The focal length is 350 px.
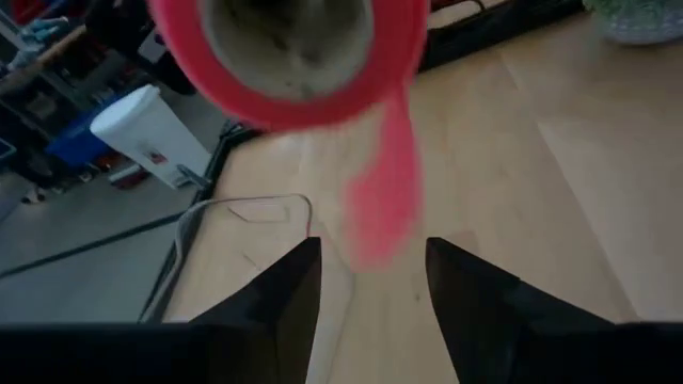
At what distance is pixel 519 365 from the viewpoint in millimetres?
61

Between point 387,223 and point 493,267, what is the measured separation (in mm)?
283

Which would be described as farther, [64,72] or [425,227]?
[64,72]

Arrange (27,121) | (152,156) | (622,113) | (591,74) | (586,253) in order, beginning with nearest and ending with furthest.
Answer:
1. (586,253)
2. (622,113)
3. (591,74)
4. (152,156)
5. (27,121)

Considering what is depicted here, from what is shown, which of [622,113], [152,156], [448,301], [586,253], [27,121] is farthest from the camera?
[27,121]

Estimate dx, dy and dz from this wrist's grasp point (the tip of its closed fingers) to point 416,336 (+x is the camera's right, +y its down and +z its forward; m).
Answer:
(0.049, 0.096, 0.169)

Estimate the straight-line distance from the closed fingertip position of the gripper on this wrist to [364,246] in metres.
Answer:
0.25

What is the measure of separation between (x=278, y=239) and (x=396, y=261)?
164mm

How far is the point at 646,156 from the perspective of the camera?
0.931ft

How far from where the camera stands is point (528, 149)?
0.34 metres

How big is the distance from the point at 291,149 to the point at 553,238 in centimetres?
38.3

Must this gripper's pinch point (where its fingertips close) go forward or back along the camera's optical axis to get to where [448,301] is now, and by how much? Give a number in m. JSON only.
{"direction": "back", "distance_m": 0.021}

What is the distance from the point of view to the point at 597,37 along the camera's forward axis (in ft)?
1.30

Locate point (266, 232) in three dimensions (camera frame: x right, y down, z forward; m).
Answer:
(-0.100, 0.048, 0.448)

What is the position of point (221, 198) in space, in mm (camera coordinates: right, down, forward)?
(-193, 6, 545)

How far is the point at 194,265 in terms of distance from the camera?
0.47 metres

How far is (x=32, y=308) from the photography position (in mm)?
2263

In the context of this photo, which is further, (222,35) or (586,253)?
(586,253)

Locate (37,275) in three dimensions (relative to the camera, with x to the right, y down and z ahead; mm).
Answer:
(-2280, 602, 2547)

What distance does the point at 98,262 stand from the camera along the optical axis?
224.3 cm

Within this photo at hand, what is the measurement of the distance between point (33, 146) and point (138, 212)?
1.53m

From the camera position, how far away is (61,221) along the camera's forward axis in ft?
9.88

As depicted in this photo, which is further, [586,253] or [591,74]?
[591,74]

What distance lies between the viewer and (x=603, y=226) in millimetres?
266

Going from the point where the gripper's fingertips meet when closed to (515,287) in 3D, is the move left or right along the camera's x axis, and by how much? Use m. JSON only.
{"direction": "right", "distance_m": 0.026}

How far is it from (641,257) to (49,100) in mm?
3987

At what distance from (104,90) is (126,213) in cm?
148.1
